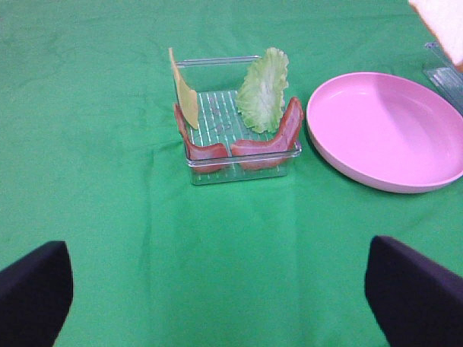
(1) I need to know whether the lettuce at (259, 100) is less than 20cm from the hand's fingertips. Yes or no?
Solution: No
